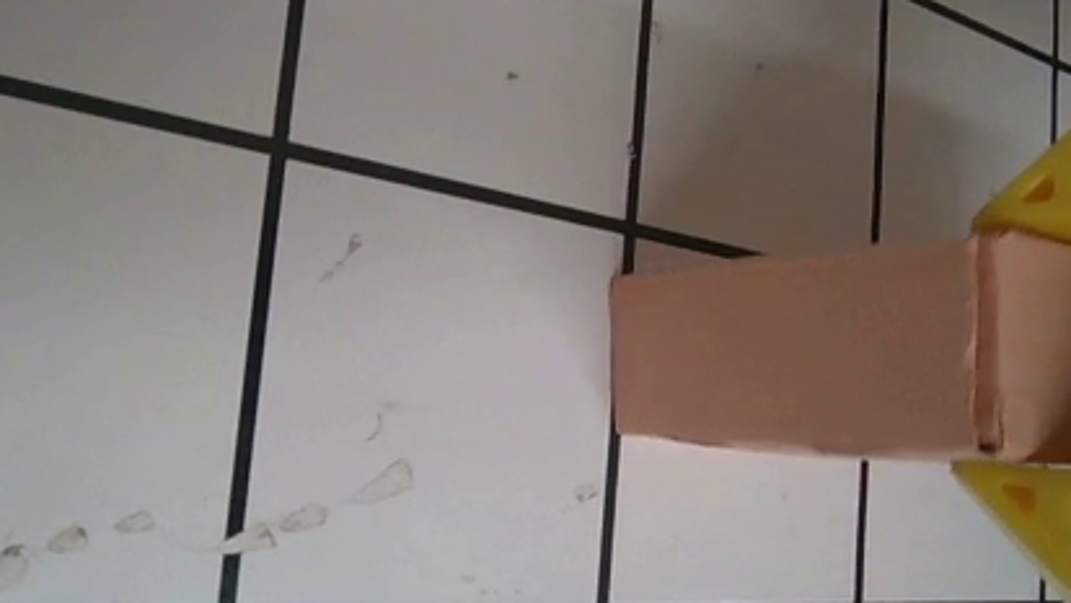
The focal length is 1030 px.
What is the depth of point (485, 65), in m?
0.252
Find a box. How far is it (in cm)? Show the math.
Position in the image: (1010, 345)
Edge pixels: (942, 459), (950, 242)
Size in pixels = √((950 − 942)² + (459 − 242)²) = 217 px
Physical size ≈ 4.0 cm
Depth = focal length × physical size ÷ size in pixels = 1030 × 4.0 ÷ 217 = 19.0 cm
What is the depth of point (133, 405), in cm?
20.5
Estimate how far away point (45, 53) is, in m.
0.200
